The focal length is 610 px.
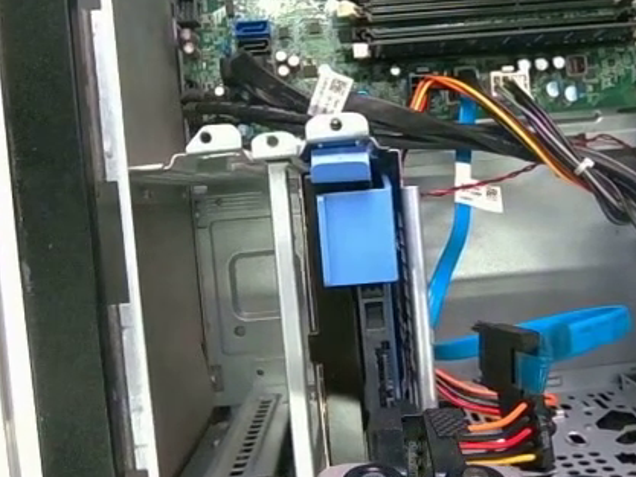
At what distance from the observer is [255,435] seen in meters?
0.268

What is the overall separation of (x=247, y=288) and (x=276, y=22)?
138mm

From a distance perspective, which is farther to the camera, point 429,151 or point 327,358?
point 429,151

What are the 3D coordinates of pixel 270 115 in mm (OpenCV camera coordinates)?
(-19, -52, 253)

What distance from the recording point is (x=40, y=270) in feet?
0.514

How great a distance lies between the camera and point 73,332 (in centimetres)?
15.8

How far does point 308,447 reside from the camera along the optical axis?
17.6cm

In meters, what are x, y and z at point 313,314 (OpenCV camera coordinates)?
(-0.001, 0.022, 0.177)

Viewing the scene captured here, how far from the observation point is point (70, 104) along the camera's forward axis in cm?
15.4

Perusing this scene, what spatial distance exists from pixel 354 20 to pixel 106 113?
16.5cm

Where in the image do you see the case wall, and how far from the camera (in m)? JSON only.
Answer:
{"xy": [44, 215], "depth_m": 0.156}

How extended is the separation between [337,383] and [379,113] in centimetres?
11.2

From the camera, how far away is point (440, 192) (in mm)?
265

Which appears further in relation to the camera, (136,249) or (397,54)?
(397,54)

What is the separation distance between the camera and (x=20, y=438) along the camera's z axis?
34.7 centimetres

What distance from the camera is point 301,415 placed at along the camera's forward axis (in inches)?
6.96

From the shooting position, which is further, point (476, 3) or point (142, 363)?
point (476, 3)

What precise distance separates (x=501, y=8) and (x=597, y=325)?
174 mm
